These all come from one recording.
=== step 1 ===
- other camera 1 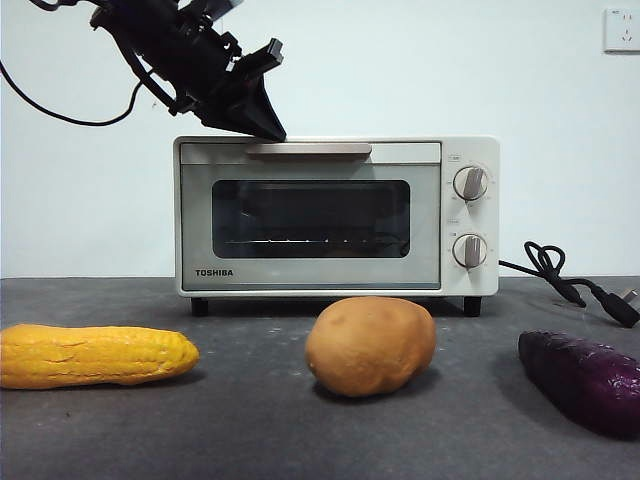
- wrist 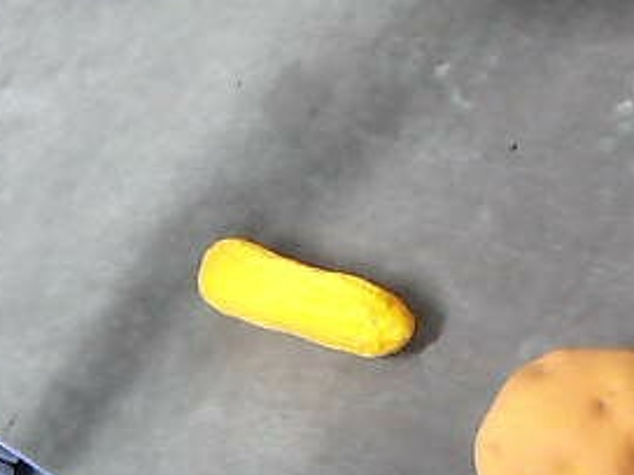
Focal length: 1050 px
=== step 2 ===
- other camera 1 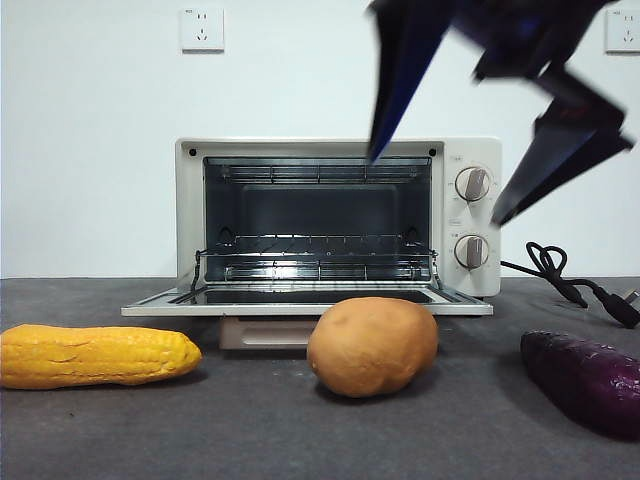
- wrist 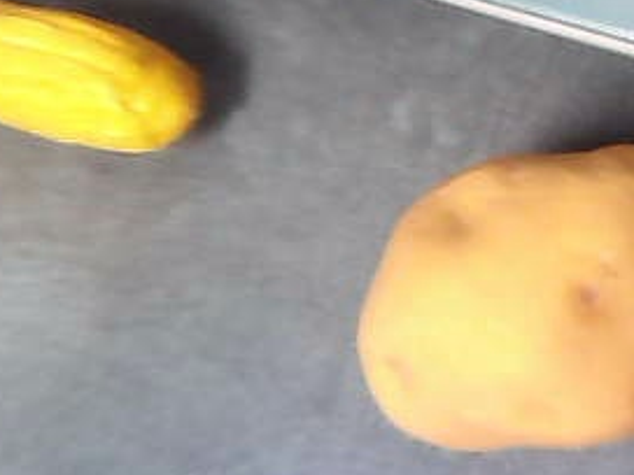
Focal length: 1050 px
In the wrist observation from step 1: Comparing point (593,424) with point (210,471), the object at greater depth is point (210,471).
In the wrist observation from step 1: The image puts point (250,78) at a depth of 0.669 meters.
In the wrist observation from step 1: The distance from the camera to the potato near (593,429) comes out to 0.350 meters.
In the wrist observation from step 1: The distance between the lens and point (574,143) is 0.494 meters.
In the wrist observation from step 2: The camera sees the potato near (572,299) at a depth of 0.193 meters.
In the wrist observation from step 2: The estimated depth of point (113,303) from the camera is 0.324 meters.
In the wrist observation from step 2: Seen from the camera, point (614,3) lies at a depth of 0.211 meters.
